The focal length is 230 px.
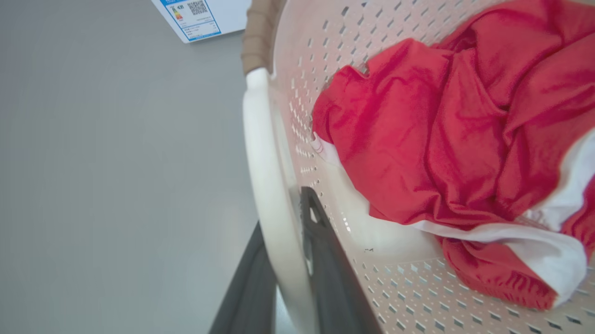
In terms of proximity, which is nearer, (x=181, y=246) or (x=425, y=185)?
(x=425, y=185)

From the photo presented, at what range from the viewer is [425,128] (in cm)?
18.4

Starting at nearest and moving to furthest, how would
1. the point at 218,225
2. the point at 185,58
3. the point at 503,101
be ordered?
the point at 503,101, the point at 218,225, the point at 185,58

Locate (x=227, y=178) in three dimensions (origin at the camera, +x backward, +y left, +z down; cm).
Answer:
(-24.8, 7.5, 2.1)

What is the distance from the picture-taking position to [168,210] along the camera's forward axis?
264 millimetres

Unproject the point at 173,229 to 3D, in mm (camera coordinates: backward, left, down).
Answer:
(-259, 141, 82)

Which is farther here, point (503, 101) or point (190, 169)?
point (190, 169)

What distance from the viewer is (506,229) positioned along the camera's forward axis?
0.509 feet

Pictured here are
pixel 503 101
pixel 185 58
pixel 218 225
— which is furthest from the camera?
pixel 185 58

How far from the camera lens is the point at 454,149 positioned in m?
0.17

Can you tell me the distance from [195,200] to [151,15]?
0.26m

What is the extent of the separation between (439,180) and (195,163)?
9.77 inches

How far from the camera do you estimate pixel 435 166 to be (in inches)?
7.15

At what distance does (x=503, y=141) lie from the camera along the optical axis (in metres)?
0.17

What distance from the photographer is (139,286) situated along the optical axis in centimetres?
25.3

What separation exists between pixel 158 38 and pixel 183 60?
0.06 m

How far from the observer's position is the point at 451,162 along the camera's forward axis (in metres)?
0.18

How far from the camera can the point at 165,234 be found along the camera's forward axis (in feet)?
0.85

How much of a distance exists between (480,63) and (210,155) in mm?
268

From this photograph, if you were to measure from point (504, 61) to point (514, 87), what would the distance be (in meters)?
0.02

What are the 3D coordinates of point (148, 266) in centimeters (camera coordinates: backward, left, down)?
(-25.7, 17.0, 12.4)

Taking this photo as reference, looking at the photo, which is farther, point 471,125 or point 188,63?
point 188,63

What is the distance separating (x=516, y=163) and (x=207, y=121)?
0.964ft
